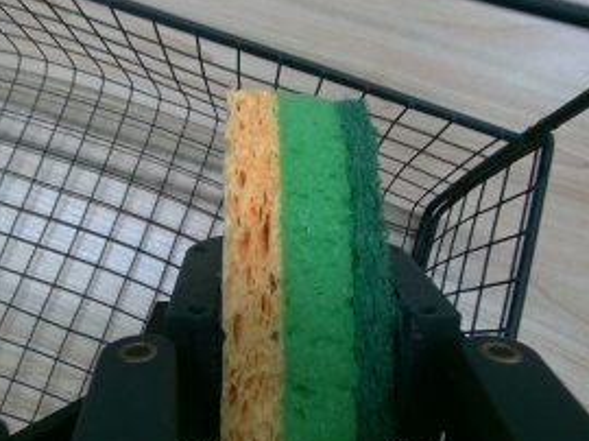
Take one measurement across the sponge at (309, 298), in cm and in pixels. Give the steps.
Actual size: about 2.6 cm
Edge pixels: (223, 298), (389, 298)
Size in the image = 389 - 223 = 166 px
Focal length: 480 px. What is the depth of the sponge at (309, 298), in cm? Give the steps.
Distance from the camera = focal length * actual size / size in the image = 480 * 2.6 / 166 = 7.5 cm
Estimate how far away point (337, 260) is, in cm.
7.3
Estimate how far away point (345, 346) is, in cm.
7.1
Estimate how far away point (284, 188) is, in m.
0.076
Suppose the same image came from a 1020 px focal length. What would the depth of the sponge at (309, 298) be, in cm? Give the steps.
Distance from the camera = focal length * actual size / size in the image = 1020 * 2.6 / 166 = 16.0 cm
